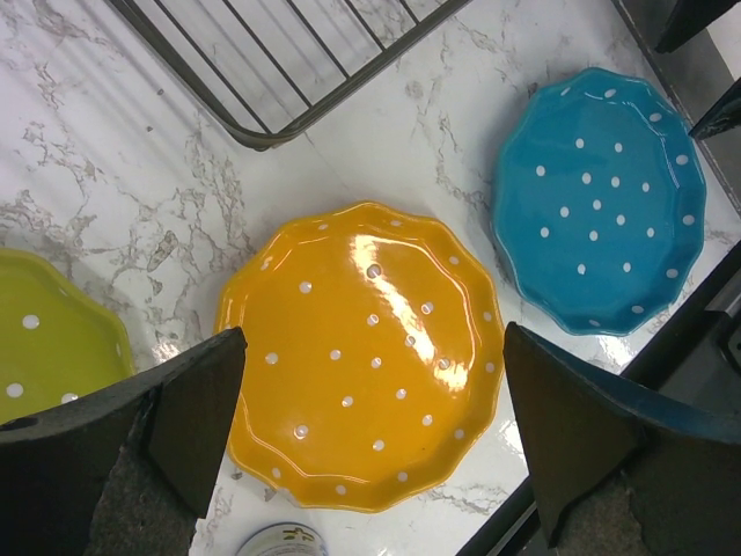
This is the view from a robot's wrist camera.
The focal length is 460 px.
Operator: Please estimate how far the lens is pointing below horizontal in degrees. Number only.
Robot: 73
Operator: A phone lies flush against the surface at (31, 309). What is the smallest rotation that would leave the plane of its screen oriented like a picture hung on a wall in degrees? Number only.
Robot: 87
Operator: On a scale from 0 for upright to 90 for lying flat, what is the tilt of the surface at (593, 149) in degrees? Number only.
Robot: 88
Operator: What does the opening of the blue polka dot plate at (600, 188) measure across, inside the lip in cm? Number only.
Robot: 18.3
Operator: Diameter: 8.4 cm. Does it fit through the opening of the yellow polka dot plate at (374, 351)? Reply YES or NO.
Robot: YES
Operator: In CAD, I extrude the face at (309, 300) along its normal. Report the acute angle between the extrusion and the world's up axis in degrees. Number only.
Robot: 2
